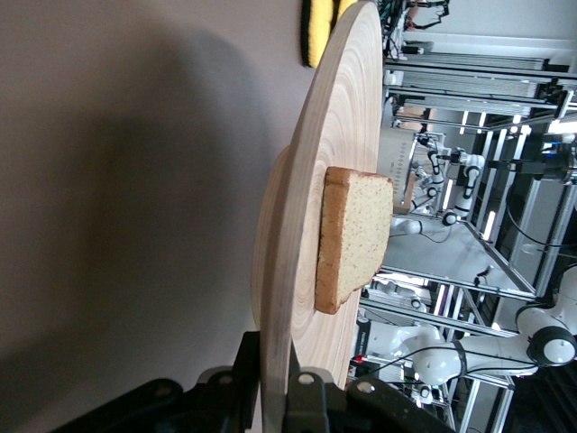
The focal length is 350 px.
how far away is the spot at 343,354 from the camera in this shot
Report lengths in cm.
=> 27.5 centimeters.
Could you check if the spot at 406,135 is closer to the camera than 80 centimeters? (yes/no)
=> No.
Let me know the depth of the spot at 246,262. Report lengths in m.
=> 0.366 meters.
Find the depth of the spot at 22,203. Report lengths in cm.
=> 12.8 centimeters.
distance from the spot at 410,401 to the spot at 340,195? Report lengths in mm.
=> 106 millimeters.
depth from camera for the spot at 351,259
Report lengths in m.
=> 0.207 meters.
